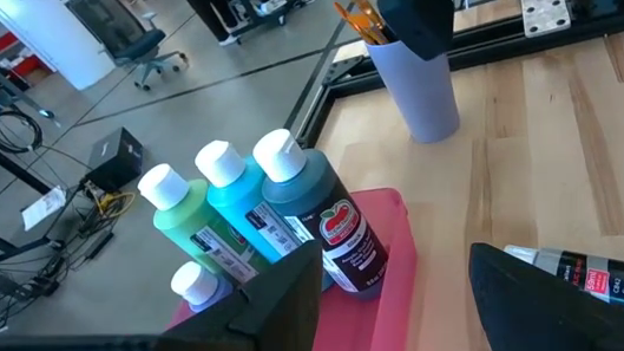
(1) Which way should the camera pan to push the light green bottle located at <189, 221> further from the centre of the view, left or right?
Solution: right
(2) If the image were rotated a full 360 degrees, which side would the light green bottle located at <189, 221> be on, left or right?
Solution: left
